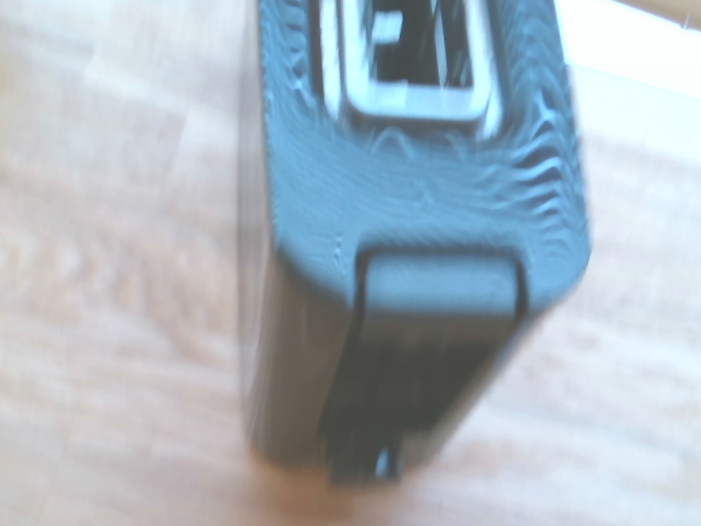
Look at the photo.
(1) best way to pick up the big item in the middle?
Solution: grip both long sides, keep it upright
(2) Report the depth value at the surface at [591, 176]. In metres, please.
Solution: 0.377
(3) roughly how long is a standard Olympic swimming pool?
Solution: 50 metres
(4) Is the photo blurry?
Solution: Yes, the whole shot is blurred.
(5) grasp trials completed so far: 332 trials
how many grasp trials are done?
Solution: 332 grasp trials are done.
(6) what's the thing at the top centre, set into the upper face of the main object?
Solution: a rectangular opening with a shiny rim
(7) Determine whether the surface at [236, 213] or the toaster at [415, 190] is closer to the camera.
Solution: toaster at [415, 190]
